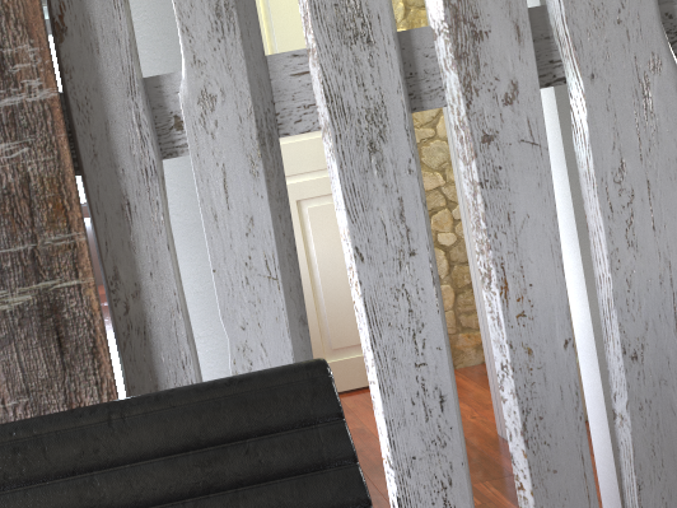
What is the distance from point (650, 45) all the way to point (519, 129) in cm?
23

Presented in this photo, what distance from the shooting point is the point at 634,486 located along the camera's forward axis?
176 cm

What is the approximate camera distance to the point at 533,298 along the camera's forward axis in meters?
1.69

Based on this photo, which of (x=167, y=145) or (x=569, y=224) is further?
(x=569, y=224)

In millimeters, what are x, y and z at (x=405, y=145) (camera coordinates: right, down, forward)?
(95, -156, 1633)

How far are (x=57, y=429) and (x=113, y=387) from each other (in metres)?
0.29

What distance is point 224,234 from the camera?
1591mm

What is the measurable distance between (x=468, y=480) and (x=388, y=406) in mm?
168

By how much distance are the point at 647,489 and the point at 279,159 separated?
742mm

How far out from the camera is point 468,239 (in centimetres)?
417

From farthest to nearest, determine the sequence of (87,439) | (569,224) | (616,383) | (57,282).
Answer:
(569,224)
(616,383)
(57,282)
(87,439)

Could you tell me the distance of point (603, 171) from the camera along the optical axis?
1697 millimetres

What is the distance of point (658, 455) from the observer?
175 cm

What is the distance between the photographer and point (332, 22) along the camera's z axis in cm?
159

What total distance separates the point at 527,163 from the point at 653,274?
0.26 metres

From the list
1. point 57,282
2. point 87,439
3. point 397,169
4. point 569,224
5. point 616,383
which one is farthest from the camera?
point 569,224

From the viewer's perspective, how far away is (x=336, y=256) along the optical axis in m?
5.20

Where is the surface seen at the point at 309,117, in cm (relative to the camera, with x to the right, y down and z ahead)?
(-4, -20, 162)

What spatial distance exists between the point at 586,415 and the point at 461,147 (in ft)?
9.33

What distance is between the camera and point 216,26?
1562 millimetres

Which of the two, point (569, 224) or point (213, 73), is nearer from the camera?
point (213, 73)

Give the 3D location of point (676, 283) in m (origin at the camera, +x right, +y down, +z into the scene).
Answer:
(0.50, 0.04, 1.74)
